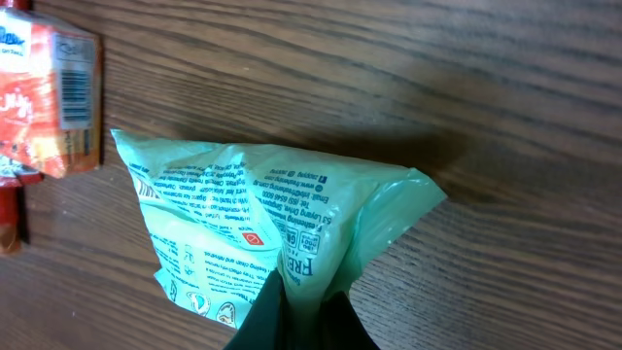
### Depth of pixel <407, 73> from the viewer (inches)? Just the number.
4.5

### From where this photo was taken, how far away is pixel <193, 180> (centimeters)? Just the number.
11.2

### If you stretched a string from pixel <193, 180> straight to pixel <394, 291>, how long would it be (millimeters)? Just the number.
94

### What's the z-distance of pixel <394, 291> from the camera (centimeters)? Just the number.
13.5

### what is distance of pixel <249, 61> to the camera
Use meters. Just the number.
0.135

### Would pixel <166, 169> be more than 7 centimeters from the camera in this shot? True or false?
True

